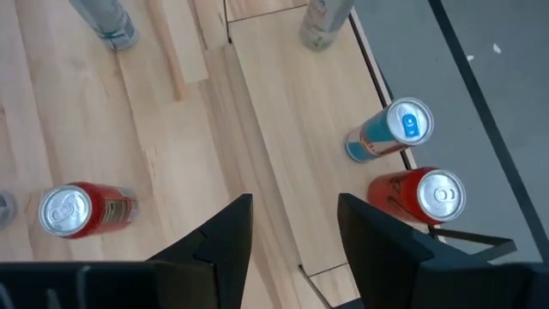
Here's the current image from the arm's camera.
Query: If we keep only the pixel columns to the left of the silver can at column 104, row 13's center, is the blue-tab can at column 397, row 129's center kept?
Result: No.
Query: If the blue-tab can at column 397, row 129 were pushed directly away from the centre of the photo, which way would it move in the image, right or left?
Result: Right.
Query: Where should a robot be, right or left of the silver can at column 104, row 13, to push it away from the side edge of the picture it's nearest?
Result: Left.
